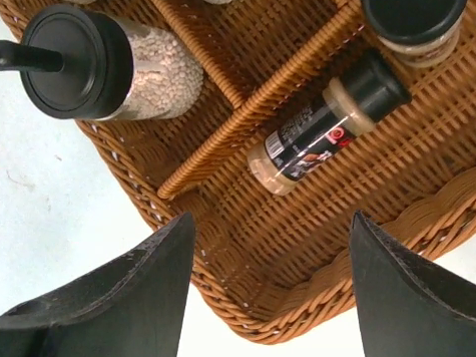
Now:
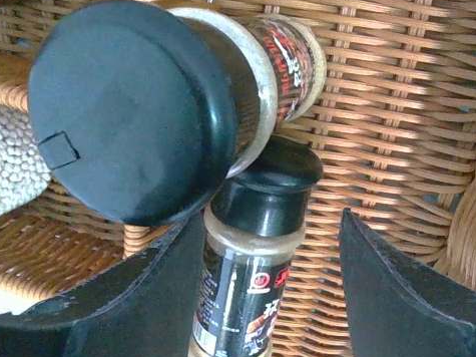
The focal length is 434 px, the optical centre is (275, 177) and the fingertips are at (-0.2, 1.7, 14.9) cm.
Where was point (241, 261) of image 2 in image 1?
[335, 113]
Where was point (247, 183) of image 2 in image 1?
[377, 73]
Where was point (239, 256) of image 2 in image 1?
[337, 109]
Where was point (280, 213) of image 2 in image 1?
[379, 102]
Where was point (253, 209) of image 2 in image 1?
[368, 89]
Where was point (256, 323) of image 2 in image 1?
[311, 157]
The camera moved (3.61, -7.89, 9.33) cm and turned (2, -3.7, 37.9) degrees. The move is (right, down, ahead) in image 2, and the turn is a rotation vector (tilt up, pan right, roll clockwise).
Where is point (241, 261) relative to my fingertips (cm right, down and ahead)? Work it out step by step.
In image 1: (335, 113)
Lens distortion: small
With the camera's turn undone = (335, 113) rotated by (-2, 3.7, -37.9) degrees = (314, 95)
Parallax in y = 95 - 261 = -166 px
Pixels from centre = 95 - 177 = -82 px
Depth = (focal length · move down - pixels from centre · move ahead) / parallax = (434 · (-7.89) - (-82) · 9.33) / (-166) = (-3424.26 - (-765.06)) / (-166) = -2659.2 / (-166) = 16.0 cm
Right of the camera = (x - centre x) · depth / focal length = (241 - 275) · 16.0 / 434 = -1.3 cm
Down from the camera = (y - centre y) · depth / focal length = (261 - 177) · 16.0 / 434 = 3.1 cm
From the fingertips = (right, down, depth) - fingertips = (-1.3, 3.1, 16.0) - (-0.2, 1.7, 14.9) = (-1.1, 1.4, 1.1) cm
Is that point where the fingertips would close? maybe
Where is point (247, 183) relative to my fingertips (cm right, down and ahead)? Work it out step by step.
In image 1: (377, 73)
Lens distortion: small
With the camera's turn undone = (377, 73) rotated by (-2, 3.7, -37.9) degrees = (322, 37)
Parallax in y = 37 - 183 = -146 px
Pixels from centre = 37 - 177 = -140 px
Depth = (focal length · move down - pixels from centre · move ahead) / parallax = (434 · (-7.89) - (-140) · 9.33) / (-146) = (-3424.26 - (-1306.2)) / (-146) = -2118.06 / (-146) = 14.5 cm
Right of the camera = (x - centre x) · depth / focal length = (247 - 275) · 14.5 / 434 = -0.9 cm
Down from the camera = (y - centre y) · depth / focal length = (183 - 177) · 14.5 / 434 = 0.2 cm
From the fingertips = (right, down, depth) - fingertips = (-0.9, 0.2, 14.5) - (-0.2, 1.7, 14.9) = (-0.7, -1.5, -0.4) cm
Is that point where the fingertips would close? maybe
